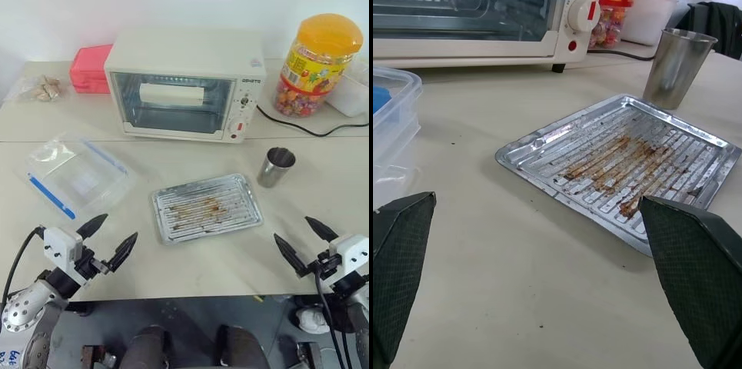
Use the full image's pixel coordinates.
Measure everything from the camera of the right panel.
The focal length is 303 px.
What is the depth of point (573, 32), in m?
0.397
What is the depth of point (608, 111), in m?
0.348
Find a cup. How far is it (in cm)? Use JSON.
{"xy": [674, 68], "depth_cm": 36.3}
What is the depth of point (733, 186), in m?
0.254
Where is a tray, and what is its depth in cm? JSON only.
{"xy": [620, 161], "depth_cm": 26.3}
